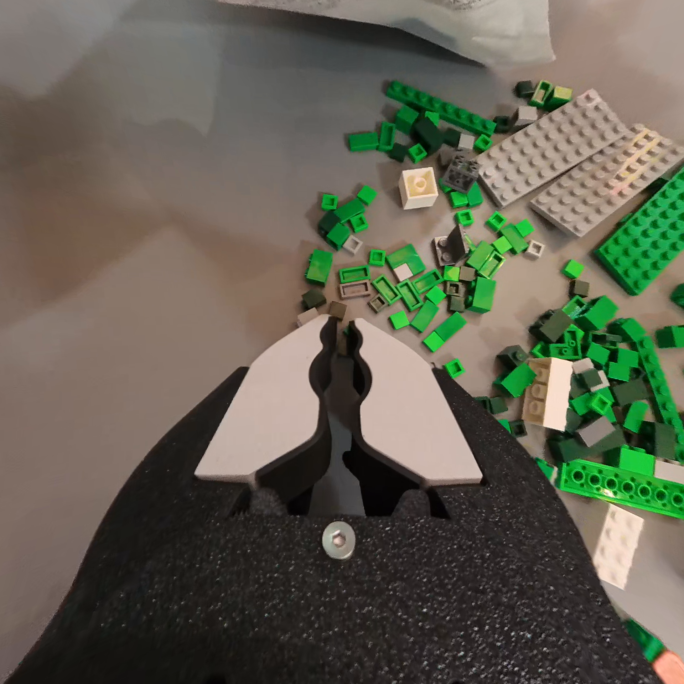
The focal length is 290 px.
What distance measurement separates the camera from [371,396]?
0.08 meters

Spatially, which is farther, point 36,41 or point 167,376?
point 36,41

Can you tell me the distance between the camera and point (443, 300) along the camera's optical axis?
0.15 metres

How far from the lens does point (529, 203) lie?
15.8 centimetres

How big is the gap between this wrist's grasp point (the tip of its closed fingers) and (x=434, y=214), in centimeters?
8.0

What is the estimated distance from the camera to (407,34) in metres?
0.17

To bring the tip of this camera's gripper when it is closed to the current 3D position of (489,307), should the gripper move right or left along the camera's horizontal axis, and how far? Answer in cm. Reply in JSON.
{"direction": "right", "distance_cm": 7.3}

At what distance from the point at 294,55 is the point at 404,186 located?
10.8 cm

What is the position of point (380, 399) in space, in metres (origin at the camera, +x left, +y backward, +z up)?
(-0.011, -0.083, -0.017)

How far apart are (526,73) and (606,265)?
0.408 ft

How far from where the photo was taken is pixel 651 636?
12.4cm

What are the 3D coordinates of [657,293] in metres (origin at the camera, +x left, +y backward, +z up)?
(-0.170, -0.155, 0.026)

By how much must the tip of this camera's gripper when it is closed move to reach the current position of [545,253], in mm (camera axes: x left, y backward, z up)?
(-111, -14, 39)

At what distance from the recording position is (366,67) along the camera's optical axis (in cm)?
16.8

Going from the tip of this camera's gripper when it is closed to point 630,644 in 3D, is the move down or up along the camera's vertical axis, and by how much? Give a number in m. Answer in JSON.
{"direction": "down", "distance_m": 0.054}

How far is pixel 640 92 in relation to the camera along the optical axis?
170mm

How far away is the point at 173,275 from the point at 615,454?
23.8cm

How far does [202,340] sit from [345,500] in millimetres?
106

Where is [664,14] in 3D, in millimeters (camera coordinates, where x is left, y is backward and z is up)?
(-200, -177, 203)

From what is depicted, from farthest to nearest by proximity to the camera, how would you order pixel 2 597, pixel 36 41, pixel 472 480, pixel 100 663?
pixel 36 41 > pixel 2 597 > pixel 472 480 > pixel 100 663

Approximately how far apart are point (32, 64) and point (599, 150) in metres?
0.32

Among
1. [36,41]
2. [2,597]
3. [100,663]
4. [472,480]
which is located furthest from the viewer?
[36,41]

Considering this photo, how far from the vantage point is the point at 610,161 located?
0.520ft

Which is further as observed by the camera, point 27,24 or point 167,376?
point 27,24

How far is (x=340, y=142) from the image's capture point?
162mm

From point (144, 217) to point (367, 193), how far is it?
0.12m

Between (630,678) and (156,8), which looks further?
(156,8)
